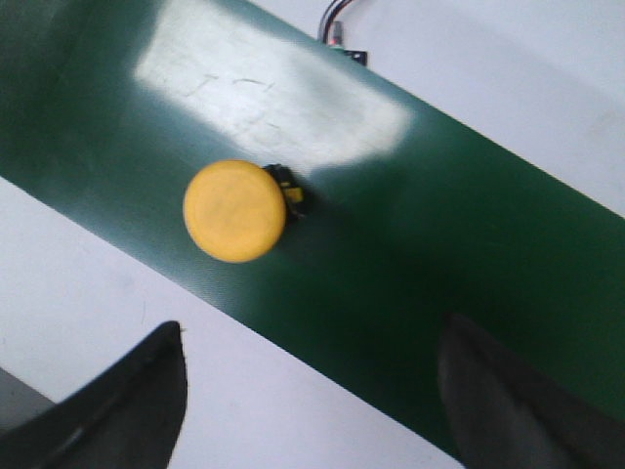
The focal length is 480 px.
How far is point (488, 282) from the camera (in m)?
0.25
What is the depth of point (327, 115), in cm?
24.5
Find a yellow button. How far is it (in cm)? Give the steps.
Pixel: (235, 210)
Edges: (234, 160), (234, 262)
Apparent span = 262 − 160 = 102 px
Actual span ≈ 3.8 cm
Depth = focal length × actual span ÷ apparent span = 480 × 3.8 ÷ 102 = 17.9 cm
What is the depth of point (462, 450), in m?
0.10
